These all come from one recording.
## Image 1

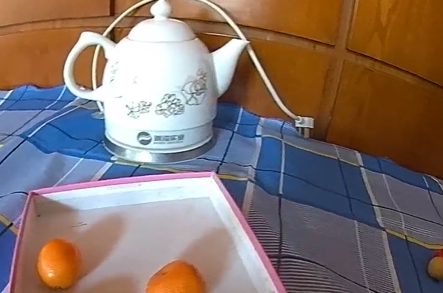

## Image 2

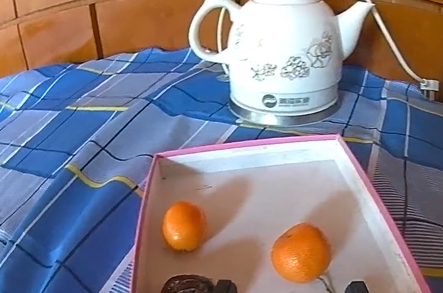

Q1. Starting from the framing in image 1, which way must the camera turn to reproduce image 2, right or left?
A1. left

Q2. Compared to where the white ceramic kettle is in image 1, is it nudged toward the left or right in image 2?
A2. right

